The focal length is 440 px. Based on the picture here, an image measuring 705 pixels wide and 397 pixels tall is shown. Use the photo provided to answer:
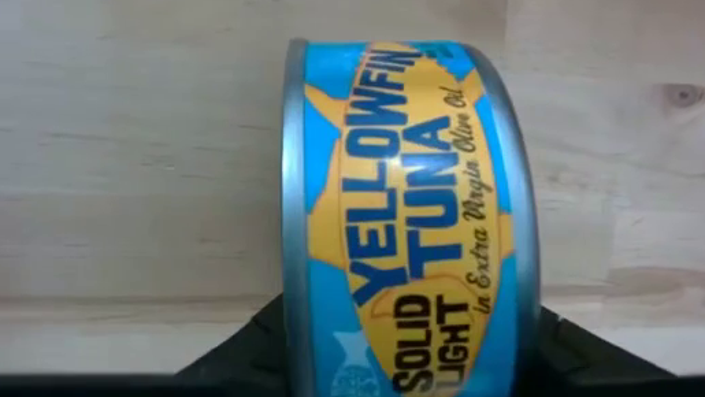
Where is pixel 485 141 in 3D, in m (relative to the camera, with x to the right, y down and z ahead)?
(0.019, -0.008, 0.064)

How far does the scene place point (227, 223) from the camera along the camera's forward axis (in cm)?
13.4

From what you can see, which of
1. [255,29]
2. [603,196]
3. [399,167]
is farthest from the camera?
[603,196]

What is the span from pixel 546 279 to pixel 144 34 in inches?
5.80

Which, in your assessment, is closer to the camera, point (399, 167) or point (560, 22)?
point (399, 167)

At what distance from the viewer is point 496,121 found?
0.066 m

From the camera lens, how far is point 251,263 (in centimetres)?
13.7

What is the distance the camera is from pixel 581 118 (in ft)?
0.473

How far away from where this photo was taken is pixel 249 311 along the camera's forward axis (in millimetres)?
139

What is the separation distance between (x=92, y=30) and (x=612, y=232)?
174 millimetres

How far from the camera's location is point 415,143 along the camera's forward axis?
0.204 ft

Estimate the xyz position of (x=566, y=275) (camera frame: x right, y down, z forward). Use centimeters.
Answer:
(7.3, 2.7, 15.1)

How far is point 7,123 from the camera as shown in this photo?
123mm

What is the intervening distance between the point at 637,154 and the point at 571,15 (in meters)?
0.051

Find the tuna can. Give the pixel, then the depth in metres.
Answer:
[405,226], 0.059 metres

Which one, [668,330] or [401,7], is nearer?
[401,7]

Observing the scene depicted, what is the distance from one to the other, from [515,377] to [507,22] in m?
0.112

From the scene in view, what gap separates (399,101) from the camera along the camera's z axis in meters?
0.066
